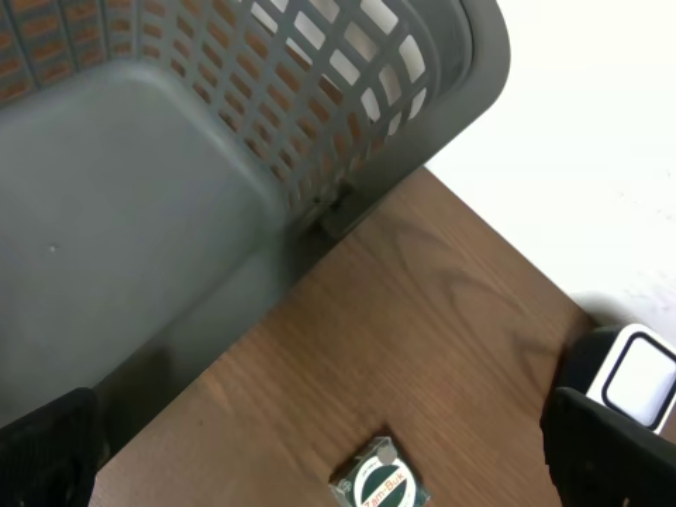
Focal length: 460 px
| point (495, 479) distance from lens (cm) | 45.6 |
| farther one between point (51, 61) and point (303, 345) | point (303, 345) |
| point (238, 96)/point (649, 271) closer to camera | point (238, 96) |
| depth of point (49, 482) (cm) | 8.0 |
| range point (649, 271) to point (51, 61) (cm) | 58.9 |
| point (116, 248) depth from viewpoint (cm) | 35.4 |
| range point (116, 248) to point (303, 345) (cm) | 18.6 |
